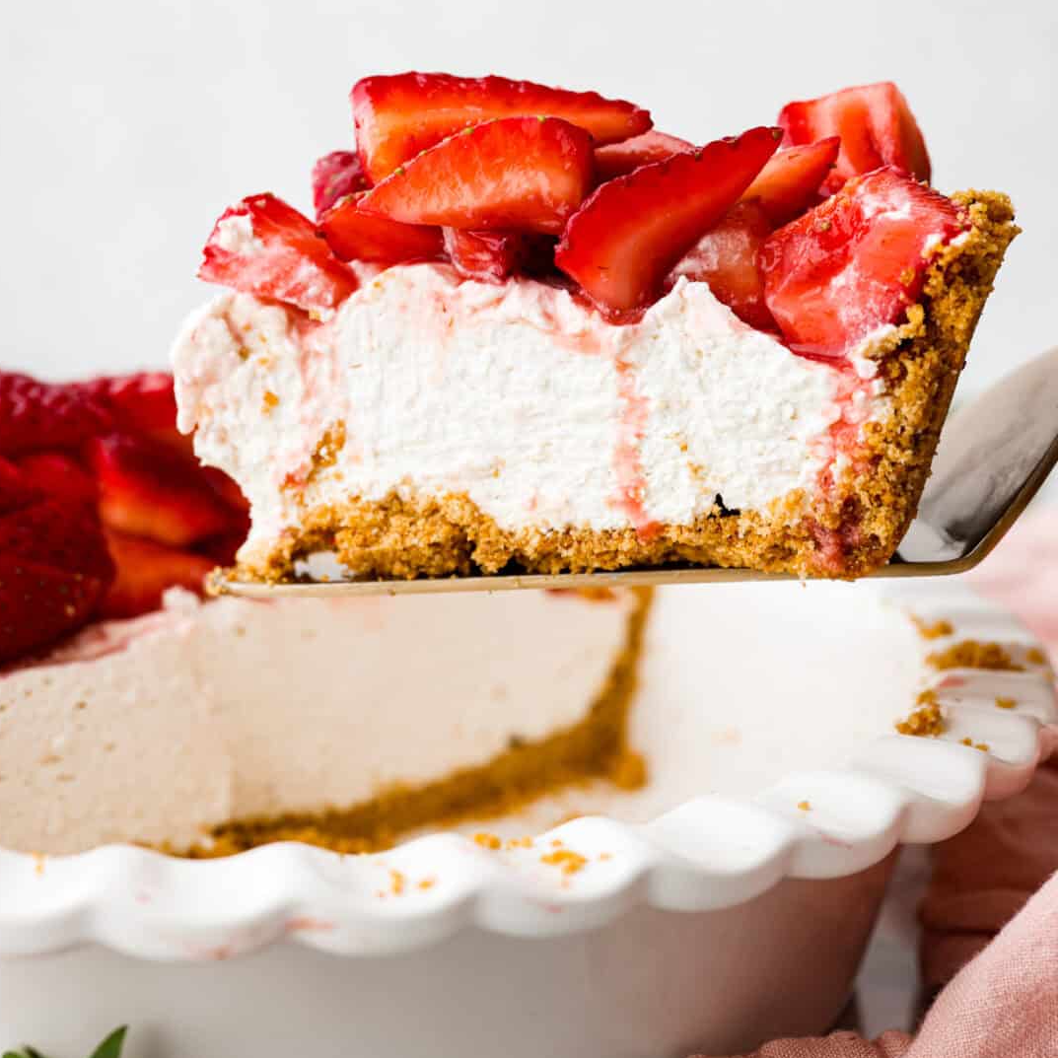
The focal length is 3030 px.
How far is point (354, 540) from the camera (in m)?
0.471
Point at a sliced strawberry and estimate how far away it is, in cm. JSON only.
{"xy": [462, 106], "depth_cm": 44.7}
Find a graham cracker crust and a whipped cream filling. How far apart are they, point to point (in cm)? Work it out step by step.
Graham cracker crust: pixel (716, 539), depth: about 45.8 cm
Whipped cream filling: pixel (509, 406), depth: about 46.1 cm
Gap across the image: about 3.7 cm
Depth gap = 46.1 - 45.8 = 0.3 cm
Distance = sqrt(gap across the image^2 + depth gap^2) = sqrt(3.7^2 + 0.3^2) = 3.7 cm
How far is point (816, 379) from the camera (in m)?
0.445
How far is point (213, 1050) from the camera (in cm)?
40.8
